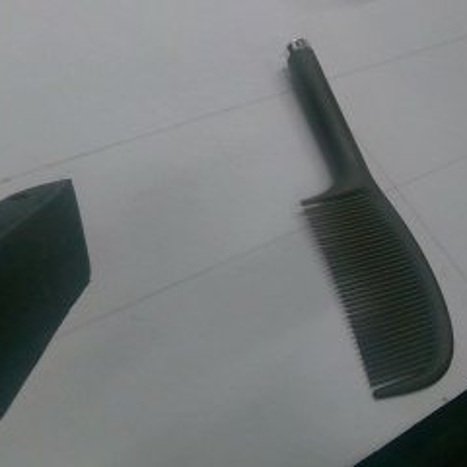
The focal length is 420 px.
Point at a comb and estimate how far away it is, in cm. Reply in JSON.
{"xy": [372, 263], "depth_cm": 22.2}
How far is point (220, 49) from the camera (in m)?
0.289
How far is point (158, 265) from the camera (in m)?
0.210
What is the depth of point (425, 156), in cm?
26.4
